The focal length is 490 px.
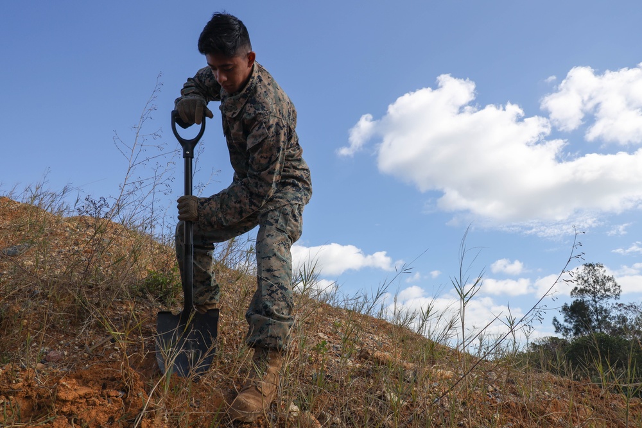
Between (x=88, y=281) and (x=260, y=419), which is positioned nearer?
(x=260, y=419)

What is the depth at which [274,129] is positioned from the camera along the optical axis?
9.95ft

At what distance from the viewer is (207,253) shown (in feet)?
11.1

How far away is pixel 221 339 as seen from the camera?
3.49 m

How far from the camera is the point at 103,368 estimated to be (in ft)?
9.55

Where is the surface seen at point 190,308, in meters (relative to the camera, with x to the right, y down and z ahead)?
(-0.85, 0.61, 3.18)

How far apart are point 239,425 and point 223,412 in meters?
0.13

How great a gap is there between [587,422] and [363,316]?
5.78 feet

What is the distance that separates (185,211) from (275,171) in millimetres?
655

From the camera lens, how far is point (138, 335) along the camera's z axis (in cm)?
340

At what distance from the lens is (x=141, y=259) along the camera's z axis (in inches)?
179

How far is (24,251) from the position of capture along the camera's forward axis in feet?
14.2

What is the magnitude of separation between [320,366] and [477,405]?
1033mm

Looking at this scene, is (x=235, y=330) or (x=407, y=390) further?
(x=235, y=330)

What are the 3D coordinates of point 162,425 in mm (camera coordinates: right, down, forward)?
(-800, 1067, 2461)

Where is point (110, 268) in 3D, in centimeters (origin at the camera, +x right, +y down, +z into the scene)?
(-176, 46, 409)

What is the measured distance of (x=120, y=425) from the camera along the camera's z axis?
8.05 feet

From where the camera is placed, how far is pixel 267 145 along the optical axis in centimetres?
302

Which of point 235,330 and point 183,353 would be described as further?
point 235,330

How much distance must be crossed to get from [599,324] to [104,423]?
6684mm

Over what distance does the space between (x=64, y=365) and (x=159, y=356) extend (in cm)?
61
